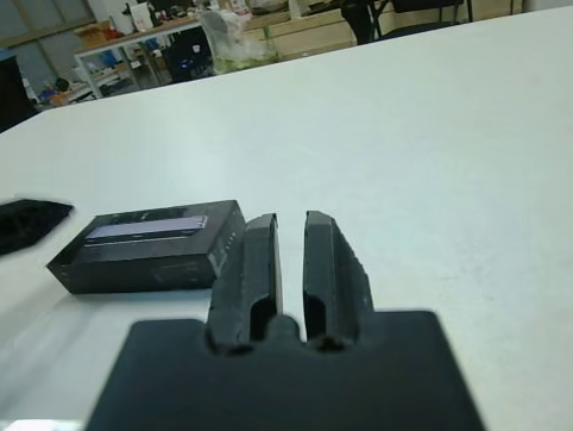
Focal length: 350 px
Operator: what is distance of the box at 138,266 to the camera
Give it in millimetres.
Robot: 202
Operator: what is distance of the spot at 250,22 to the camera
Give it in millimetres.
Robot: 2356
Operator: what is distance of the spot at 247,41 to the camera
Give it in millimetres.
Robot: 2304
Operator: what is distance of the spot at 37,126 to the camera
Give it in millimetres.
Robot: 718
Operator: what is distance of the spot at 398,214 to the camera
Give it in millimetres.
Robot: 215
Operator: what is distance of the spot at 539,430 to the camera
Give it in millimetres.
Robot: 106
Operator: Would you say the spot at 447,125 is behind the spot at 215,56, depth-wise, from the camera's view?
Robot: no
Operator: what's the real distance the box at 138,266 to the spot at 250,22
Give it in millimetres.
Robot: 2506
